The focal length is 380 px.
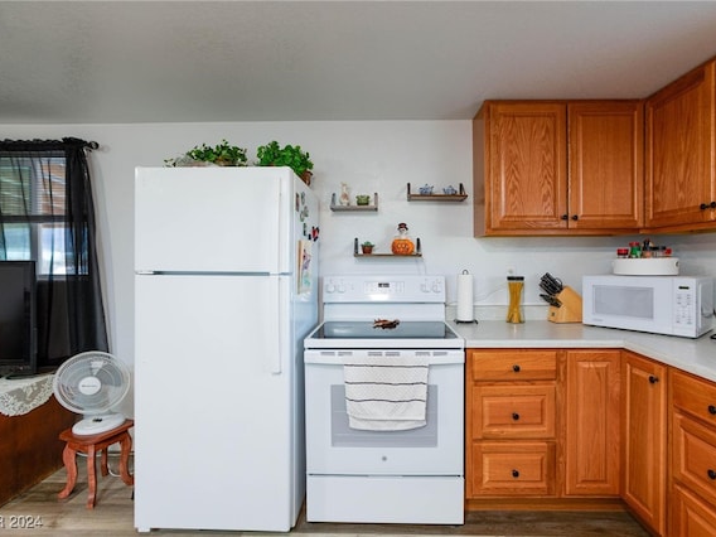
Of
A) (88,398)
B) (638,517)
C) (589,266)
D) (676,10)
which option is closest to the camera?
(676,10)

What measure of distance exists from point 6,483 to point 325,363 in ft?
6.22

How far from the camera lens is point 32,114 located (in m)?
2.55

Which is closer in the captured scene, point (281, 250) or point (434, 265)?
point (281, 250)

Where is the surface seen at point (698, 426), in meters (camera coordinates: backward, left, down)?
(-1.41, -1.32, 0.61)

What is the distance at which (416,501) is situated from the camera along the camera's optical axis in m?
1.87

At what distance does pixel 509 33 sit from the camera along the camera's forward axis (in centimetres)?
160

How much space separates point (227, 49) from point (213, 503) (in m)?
2.11

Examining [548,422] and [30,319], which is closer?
[548,422]

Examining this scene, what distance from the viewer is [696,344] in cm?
173

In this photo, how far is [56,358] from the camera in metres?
2.62

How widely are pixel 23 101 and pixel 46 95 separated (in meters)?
0.21

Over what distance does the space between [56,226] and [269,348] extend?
1.95 meters

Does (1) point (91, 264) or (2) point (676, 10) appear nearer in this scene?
(2) point (676, 10)

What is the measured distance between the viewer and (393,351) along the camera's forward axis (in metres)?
1.86

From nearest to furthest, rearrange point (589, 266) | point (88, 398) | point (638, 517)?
point (638, 517), point (88, 398), point (589, 266)

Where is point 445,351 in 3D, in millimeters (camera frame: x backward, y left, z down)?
(-1865, -436, 408)

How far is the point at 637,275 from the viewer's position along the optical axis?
2.08m

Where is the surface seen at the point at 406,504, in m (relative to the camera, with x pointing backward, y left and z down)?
(-1.87, -0.24, 1.17)

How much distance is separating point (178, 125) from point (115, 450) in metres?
2.28

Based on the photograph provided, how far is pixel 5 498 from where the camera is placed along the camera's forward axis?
215cm

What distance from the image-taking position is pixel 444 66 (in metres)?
1.87

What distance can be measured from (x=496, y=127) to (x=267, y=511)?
2.38 meters
